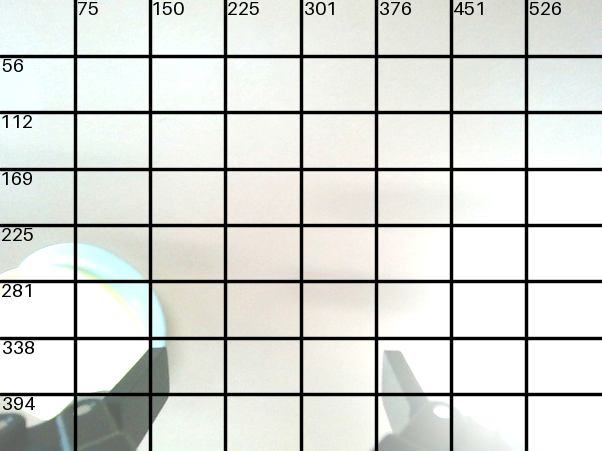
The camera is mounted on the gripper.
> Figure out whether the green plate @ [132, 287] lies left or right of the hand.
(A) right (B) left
B
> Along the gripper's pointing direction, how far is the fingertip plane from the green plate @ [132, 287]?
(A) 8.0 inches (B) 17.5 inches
A
